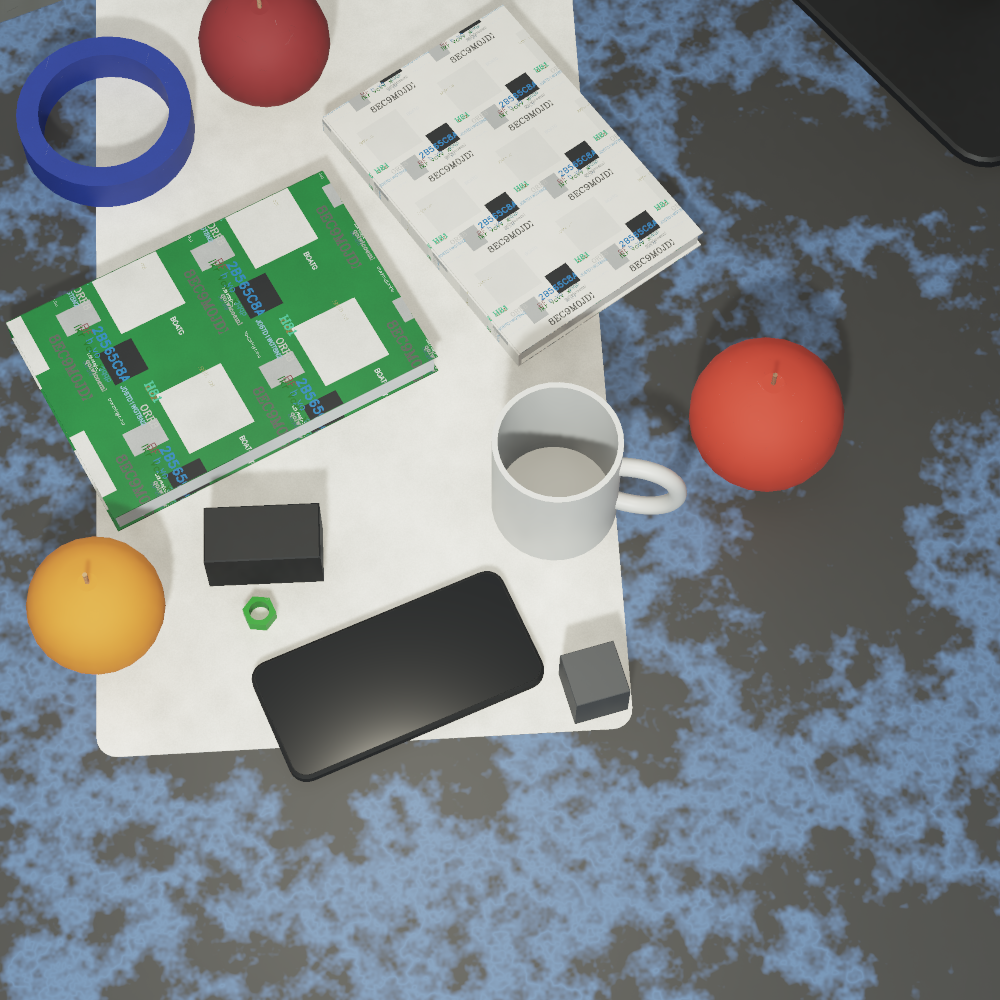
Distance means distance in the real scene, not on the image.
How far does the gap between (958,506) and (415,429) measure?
11.99 inches

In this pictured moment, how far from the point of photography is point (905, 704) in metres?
1.430

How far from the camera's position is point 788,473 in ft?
4.695

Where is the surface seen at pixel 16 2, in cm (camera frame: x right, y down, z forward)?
(-34.8, -35.8, 192.1)

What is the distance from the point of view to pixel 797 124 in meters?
1.574

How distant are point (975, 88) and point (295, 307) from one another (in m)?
0.424

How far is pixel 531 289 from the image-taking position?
151.2 centimetres

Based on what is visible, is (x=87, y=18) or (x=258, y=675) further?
(x=87, y=18)

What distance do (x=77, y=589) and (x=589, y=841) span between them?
29.8 cm

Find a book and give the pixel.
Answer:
[511,184]

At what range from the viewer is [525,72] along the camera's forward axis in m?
1.569

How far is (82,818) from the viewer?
1.403 meters

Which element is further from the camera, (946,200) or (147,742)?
(946,200)

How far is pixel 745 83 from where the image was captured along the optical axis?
62.42 inches

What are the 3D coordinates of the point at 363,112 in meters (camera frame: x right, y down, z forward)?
(-0.080, -0.226, 1.558)

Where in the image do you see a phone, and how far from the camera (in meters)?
(397,676), 1.426 meters

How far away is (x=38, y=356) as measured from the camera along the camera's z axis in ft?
4.886

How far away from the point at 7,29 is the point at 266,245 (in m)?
0.227

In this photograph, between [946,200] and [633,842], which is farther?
[946,200]
